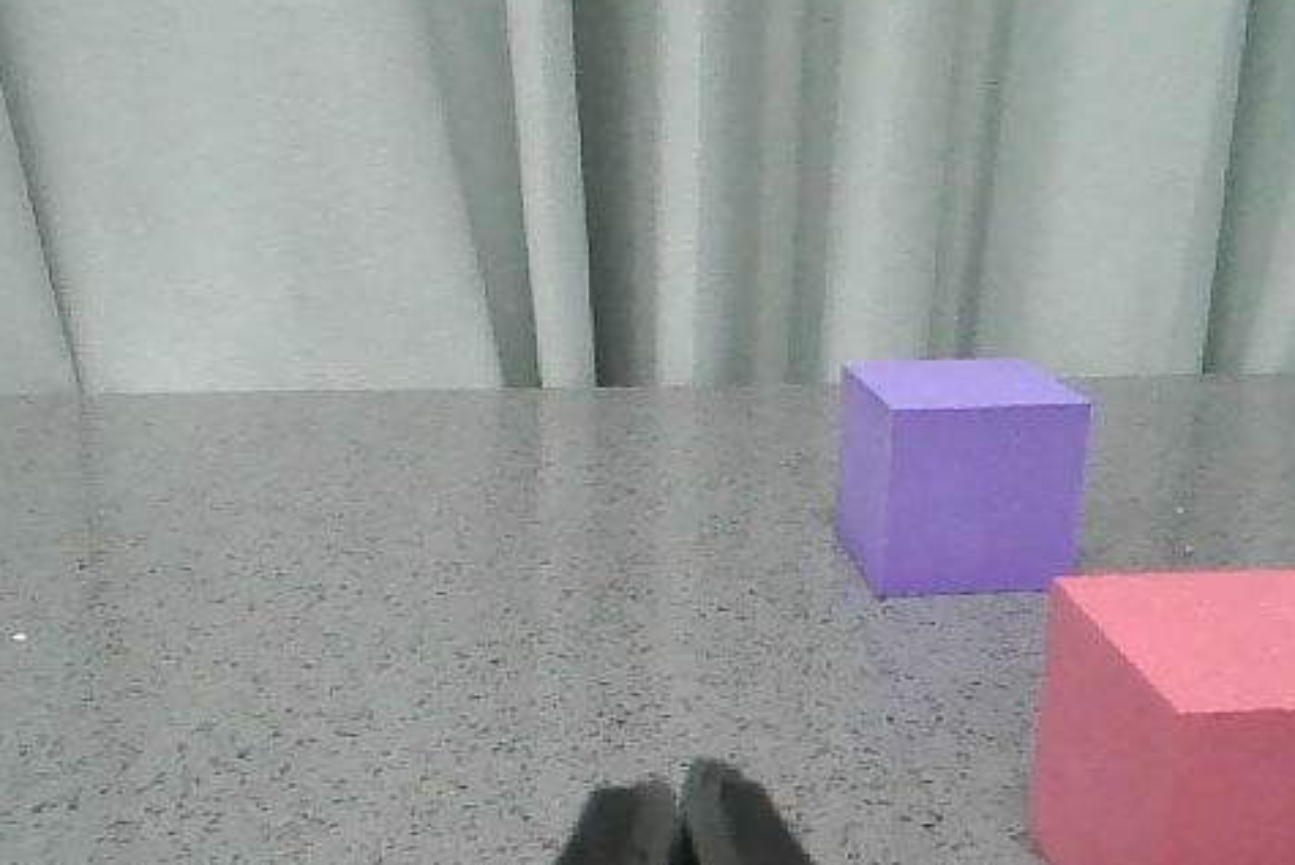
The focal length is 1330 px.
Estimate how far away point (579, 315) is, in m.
0.648
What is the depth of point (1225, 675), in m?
0.229
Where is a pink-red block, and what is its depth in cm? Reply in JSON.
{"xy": [1274, 770], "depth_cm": 22.2}
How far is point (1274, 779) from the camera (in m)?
0.223
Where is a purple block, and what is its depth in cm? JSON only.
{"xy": [963, 451], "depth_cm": 39.4}
